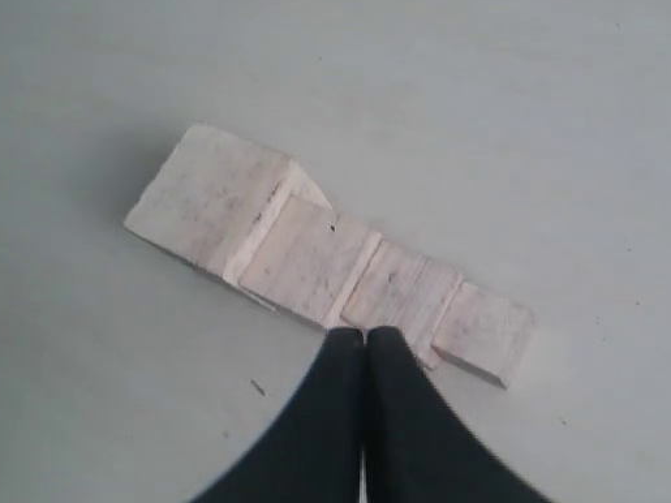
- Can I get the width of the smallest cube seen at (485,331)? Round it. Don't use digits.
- Five centimetres
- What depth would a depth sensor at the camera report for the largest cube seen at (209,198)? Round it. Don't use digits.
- Thirty-seven centimetres
